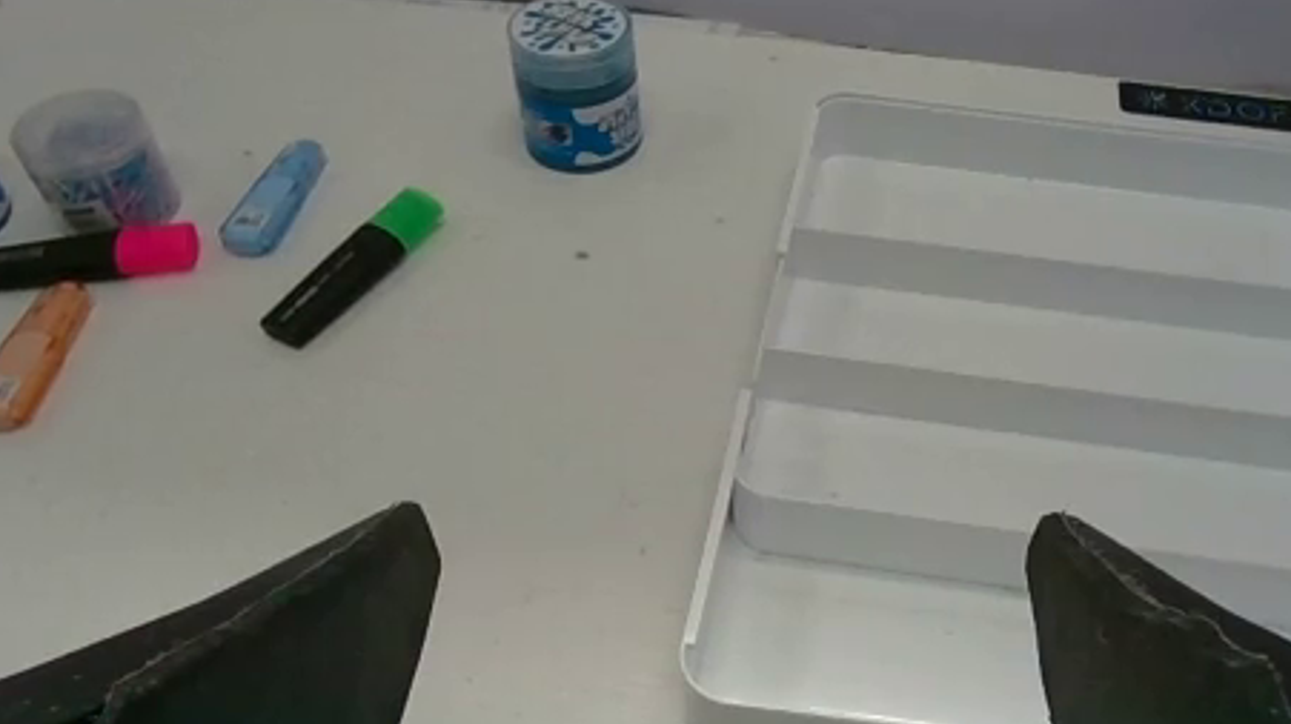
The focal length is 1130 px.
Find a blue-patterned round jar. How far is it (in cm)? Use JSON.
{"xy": [568, 41], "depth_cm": 56.2}
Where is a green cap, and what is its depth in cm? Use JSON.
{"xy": [410, 218], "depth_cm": 55.5}
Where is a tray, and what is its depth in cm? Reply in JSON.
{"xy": [1123, 324], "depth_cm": 53.0}
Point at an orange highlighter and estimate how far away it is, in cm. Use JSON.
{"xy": [4, 399], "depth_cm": 47.2}
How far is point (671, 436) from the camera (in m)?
0.484
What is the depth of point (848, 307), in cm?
53.3
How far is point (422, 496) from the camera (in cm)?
46.0
